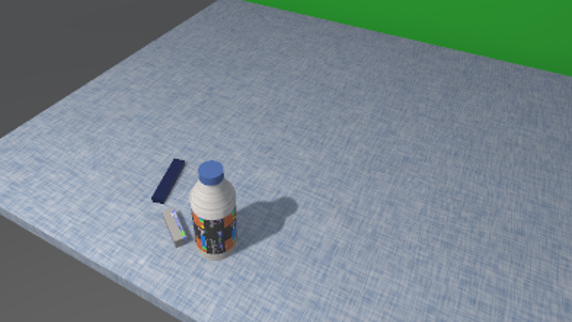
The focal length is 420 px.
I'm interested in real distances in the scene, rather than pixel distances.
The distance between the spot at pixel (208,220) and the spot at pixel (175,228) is 96 mm.
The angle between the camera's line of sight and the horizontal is 43°.
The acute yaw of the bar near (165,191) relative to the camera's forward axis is 7°.
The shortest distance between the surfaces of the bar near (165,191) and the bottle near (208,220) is 82 mm.
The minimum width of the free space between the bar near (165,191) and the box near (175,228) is 26 mm.
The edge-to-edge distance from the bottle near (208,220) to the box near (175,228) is 11 mm.
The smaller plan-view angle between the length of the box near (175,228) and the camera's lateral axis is 60°.
